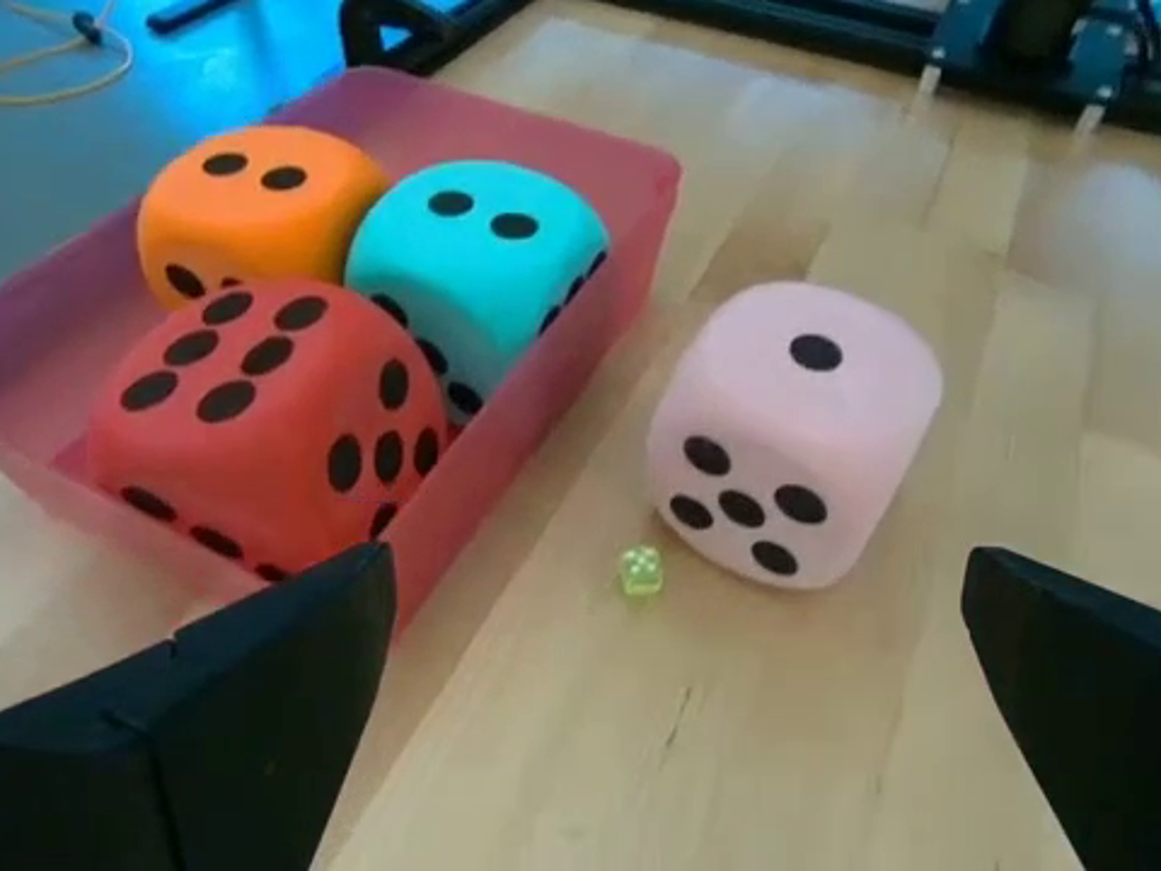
Input: Turned a quarter turn counterclockwise, would the orange soft die at x=257, y=204 sit above the light pink die at x=804, y=388 in the picture?
Output: no
Input: If a box is put right beside the light pink die at x=804, y=388 on its left-hand side in the picture, is it horizontally closer to the orange soft die at x=257, y=204 than the light pink die at x=804, y=388 is?
Output: yes
